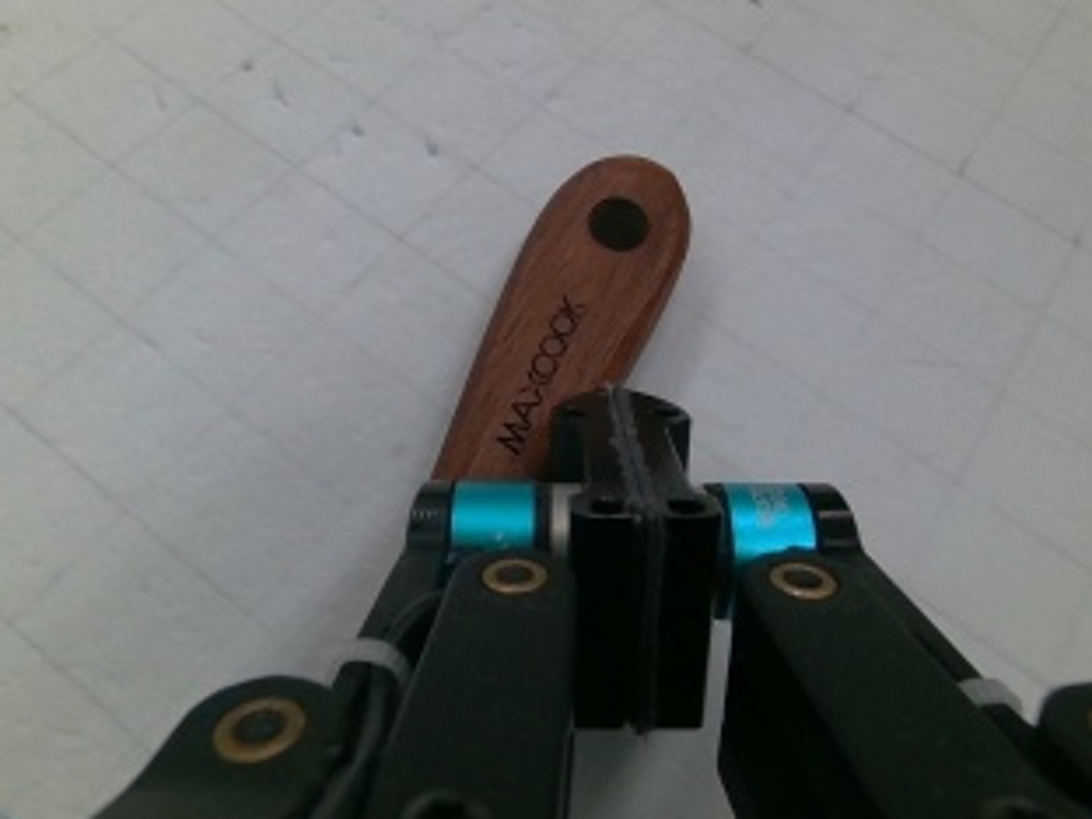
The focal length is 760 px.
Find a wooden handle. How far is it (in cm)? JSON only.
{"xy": [593, 278], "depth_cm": 10.0}
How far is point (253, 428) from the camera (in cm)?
11.2
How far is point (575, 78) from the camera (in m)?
0.145
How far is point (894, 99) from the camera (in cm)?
15.0
